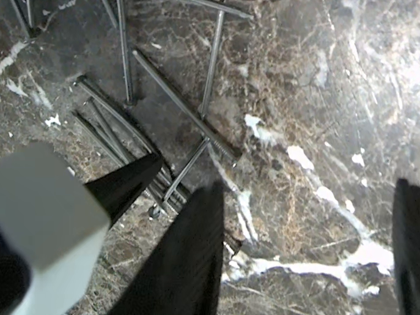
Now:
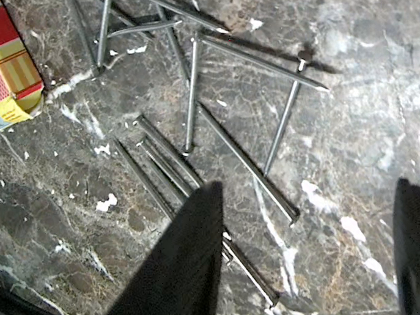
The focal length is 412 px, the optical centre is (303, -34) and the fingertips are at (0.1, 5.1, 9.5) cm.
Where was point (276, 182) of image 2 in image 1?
[218, 122]
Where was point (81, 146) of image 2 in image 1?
[33, 121]
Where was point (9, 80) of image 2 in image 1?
out of view
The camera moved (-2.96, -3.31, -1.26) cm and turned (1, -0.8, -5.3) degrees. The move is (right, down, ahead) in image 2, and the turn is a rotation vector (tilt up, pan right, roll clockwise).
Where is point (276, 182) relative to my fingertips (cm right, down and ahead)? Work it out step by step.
Match in image 1: (218, 122)
Lens distortion: small
Without the rotation = (218, 122) rotated by (-1, 0.8, 5.3) degrees = (209, 121)
Shift in x = 209 - 276 = -67 px
Pixels from centre = 209 - 303 = -94 px
Depth = (focal length × move right - pixels from centre × move ahead) / shift = (412 × (-2.96) - (-94) × (-1.26)) / (-67) = (-1219.52 - 118.44) / (-67) = -1337.96 / (-67) = 20.0 cm
Right of the camera ≈ -1.3 cm
Down from the camera ≈ 9.8 cm
Offset = (right, down, depth) - fingertips = (-1.3, 9.8, 20.0) - (0.1, 5.1, 9.5) = (-1.4, 4.7, 10.5) cm
Is that point where the fingertips would close? no
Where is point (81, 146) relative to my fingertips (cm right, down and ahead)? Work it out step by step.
Match in image 1: (33, 121)
Lens distortion: small
Without the rotation = (33, 121) rotated by (-1, 0.8, 5.3) degrees = (26, 102)
Shift in x = 26 - 81 = -55 px
Pixels from centre = 26 - 303 = -277 px
Depth = (focal length × move right - pixels from centre × move ahead) / shift = (412 × (-2.96) - (-277) × (-1.26)) / (-55) = (-1219.52 - 349.02) / (-55) = -1568.54 / (-55) = 28.5 cm
Right of the camera ≈ -15.4 cm
Down from the camera ≈ 11.6 cm
Offset = (right, down, depth) - fingertips = (-15.4, 11.6, 28.5) - (0.1, 5.1, 9.5) = (-15.5, 6.5, 19.0) cm
Is that point where the fingertips would close? no
